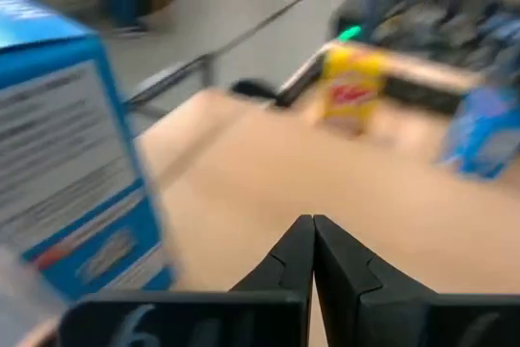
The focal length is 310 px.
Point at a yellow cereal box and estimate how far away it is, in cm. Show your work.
Location: (352, 77)
Opposite edges: (323, 82), (378, 96)
Apparent span = √((378 − 323)² + (96 − 82)²) = 57 px
True span ≈ 7.6 cm
Depth = focal length × true span ÷ apparent span = 310 × 7.6 ÷ 57 = 41.3 cm
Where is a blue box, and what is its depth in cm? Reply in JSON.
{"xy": [495, 124], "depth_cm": 32.2}
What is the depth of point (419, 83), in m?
0.579
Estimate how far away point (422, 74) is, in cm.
61.5
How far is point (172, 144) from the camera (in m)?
0.224
